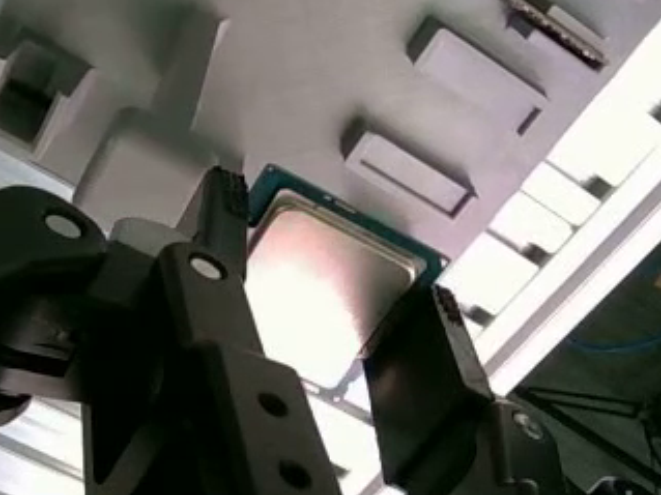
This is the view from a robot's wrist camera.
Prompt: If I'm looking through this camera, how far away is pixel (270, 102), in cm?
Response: ~33.8cm

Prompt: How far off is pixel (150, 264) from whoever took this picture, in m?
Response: ~0.116m

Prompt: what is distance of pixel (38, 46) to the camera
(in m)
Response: ~0.313m

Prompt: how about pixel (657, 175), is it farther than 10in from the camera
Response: Yes

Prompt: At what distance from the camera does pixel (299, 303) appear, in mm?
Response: ~158mm

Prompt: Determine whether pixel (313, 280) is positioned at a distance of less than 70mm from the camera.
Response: No

